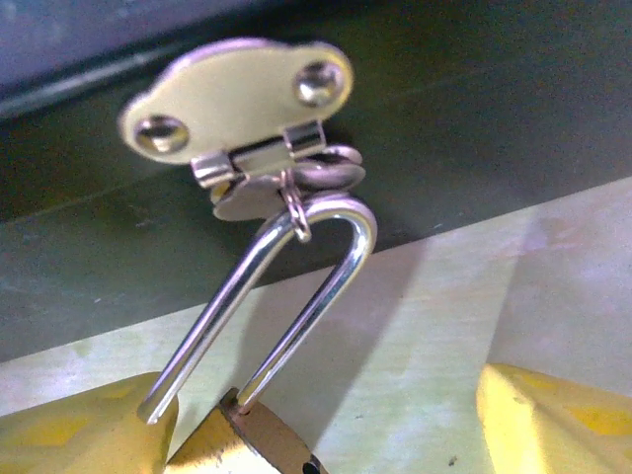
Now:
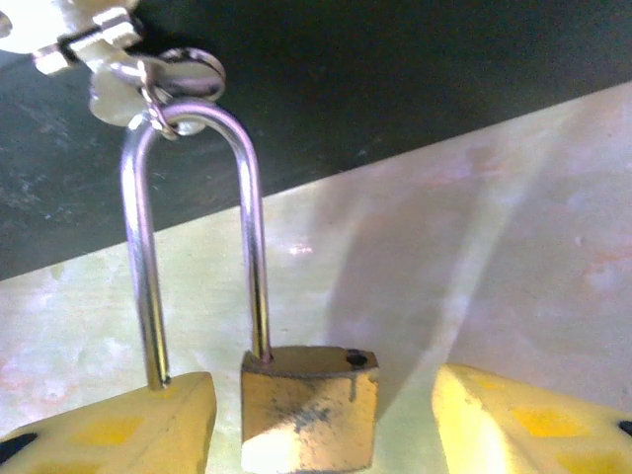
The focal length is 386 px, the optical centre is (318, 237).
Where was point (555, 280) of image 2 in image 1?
out of view
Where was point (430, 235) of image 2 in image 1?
[510, 310]
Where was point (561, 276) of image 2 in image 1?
out of view
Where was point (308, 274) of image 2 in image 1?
[382, 352]
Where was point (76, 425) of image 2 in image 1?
on the gripper
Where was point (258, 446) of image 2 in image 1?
out of view
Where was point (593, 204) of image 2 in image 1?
out of view
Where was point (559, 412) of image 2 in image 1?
on the gripper
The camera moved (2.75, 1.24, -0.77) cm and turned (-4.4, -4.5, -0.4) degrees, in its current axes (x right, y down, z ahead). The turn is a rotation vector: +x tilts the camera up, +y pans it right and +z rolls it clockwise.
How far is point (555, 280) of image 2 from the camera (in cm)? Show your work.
Same point in image 1: out of view, so can't triangulate
Estimated depth ≈ 9.4 cm
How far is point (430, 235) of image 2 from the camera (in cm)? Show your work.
Same point in image 1: (510, 310)
Lens distortion: small
With the camera's turn undone = (510, 310) rotated by (4.4, 4.5, 0.4) degrees = (546, 284)
Shift in x = 546 - 430 = 116 px
Pixels from centre = 546 - 318 = 228 px
Depth = (focal length × move right - pixels from centre × move ahead) / shift = (386 × 2.75 - 228 × (-0.77)) / 116 = (1061.5 - (-175.56)) / 116 = 1237.06 / 116 = 10.7 cm
